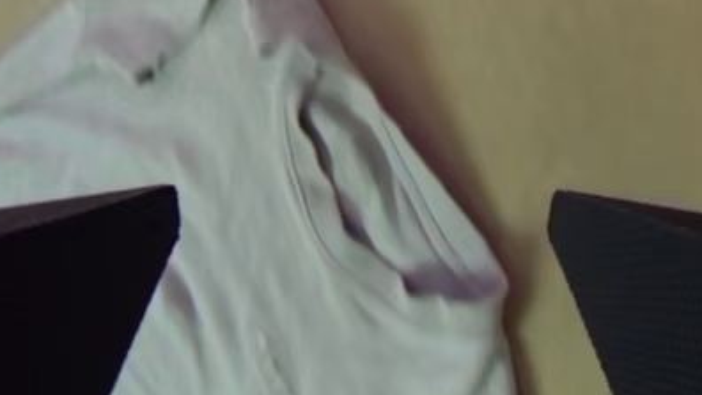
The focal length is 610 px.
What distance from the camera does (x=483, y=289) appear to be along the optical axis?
0.312 m

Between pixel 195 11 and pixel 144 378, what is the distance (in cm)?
28.5

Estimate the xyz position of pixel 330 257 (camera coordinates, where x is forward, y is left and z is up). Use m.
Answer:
(0.354, 0.012, -0.035)

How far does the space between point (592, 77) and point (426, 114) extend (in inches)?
3.47

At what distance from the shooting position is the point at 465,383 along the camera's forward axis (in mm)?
323

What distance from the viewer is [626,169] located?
0.885 ft

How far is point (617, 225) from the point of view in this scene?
8.7 cm

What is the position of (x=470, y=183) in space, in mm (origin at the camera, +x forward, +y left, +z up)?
(308, -61, 6)

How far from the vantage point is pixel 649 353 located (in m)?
0.079

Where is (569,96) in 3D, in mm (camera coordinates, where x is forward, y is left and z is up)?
(277, -105, 46)

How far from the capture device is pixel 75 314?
0.078 meters

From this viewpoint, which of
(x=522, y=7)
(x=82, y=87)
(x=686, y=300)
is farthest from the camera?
(x=82, y=87)

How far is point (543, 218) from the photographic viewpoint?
0.293 m

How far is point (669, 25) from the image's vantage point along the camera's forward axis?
24.9 cm

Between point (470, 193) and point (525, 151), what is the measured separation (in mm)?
36

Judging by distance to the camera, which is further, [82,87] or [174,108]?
[82,87]

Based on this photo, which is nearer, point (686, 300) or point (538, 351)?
point (686, 300)

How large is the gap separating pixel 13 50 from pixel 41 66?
0.179 ft

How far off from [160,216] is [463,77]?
227 mm

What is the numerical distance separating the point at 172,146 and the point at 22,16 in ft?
0.761

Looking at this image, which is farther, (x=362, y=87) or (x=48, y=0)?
(x=48, y=0)

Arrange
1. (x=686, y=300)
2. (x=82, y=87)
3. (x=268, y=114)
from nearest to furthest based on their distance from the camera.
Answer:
1. (x=686, y=300)
2. (x=268, y=114)
3. (x=82, y=87)

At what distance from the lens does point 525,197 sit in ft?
0.968
